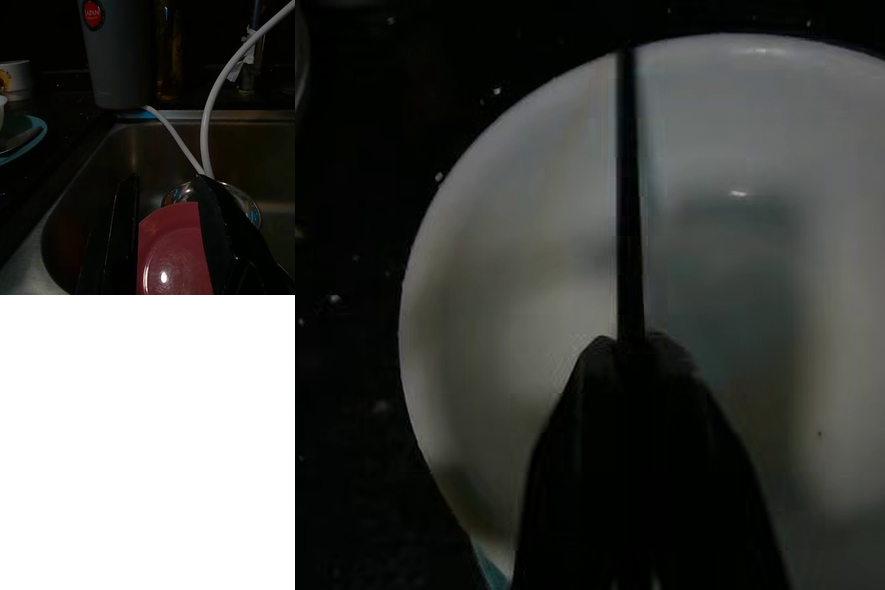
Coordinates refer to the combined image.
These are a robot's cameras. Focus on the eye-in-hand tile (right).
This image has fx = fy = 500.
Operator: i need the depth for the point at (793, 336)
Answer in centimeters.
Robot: 14.6 centimeters
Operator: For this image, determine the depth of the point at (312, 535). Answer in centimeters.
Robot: 15.4 centimeters
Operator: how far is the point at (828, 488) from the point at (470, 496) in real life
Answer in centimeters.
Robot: 9.0 centimeters
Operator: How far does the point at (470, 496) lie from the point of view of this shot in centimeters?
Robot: 10.3 centimeters
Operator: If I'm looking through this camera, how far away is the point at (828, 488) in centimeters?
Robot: 12.7 centimeters
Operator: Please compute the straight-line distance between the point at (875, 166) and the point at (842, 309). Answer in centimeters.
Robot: 4.1 centimeters
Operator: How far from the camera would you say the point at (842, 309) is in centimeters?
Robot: 14.6 centimeters
